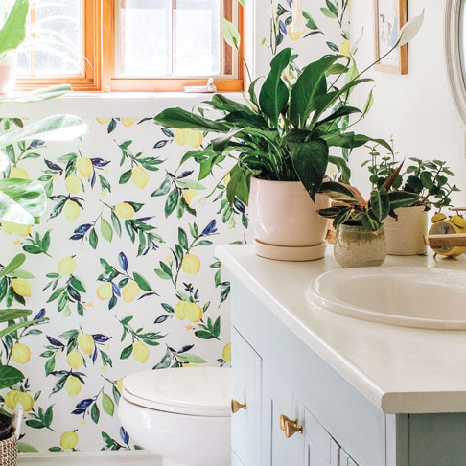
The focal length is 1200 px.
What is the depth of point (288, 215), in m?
2.74
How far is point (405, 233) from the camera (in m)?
2.74
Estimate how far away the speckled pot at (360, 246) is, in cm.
258.6
